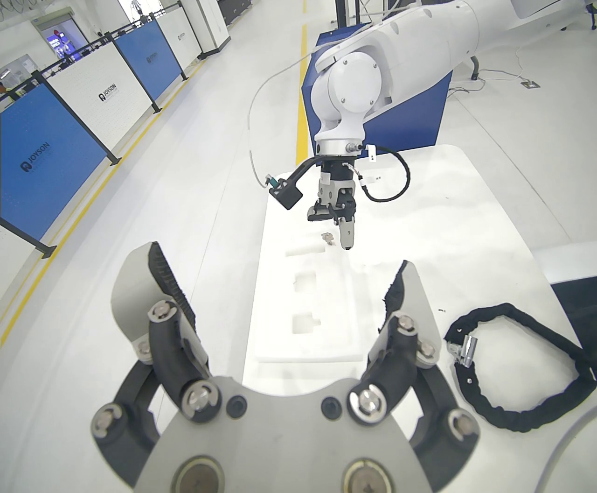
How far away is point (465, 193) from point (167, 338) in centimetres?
70.6

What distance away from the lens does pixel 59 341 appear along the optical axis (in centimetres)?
140.0

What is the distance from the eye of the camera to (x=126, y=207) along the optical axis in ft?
7.018

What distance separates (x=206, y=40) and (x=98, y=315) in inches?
244.17

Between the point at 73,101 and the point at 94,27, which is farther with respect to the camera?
the point at 94,27

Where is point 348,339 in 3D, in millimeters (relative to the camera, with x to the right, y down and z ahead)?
(112, 157, 394)

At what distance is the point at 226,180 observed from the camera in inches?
75.93

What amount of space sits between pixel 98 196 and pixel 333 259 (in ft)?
9.989

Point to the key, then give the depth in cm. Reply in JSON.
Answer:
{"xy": [329, 239], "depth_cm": 52.8}

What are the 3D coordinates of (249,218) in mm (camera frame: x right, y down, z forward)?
(-258, -225, 1585)

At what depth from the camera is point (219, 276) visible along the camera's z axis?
136.5 centimetres

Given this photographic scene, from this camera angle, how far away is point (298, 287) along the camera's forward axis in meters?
0.487

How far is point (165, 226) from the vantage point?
5.893ft

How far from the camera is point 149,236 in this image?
177.1 cm

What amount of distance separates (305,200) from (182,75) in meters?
5.460

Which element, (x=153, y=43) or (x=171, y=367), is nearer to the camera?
(x=171, y=367)

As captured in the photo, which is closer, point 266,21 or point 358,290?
point 358,290

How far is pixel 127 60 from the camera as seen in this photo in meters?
3.100
